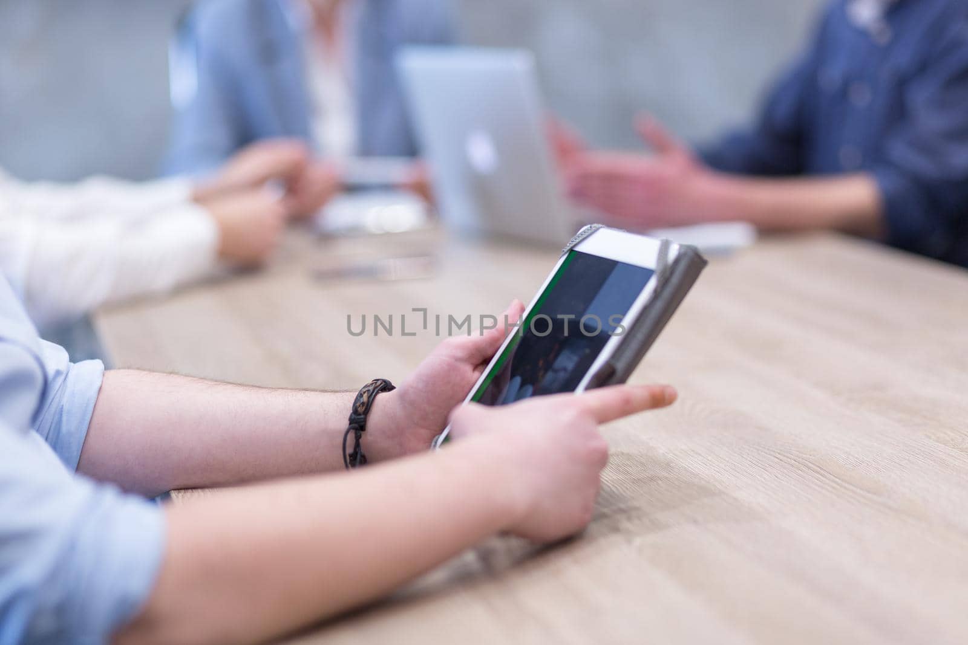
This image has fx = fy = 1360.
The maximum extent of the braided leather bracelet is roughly 7 centimetres.
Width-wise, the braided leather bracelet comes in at 1 centimetre.
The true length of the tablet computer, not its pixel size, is 21 centimetres.
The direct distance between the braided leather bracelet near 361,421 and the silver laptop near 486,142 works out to 72 centimetres.
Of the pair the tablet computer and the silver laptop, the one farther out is the silver laptop.
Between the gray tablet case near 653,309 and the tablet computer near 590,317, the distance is 5 centimetres.
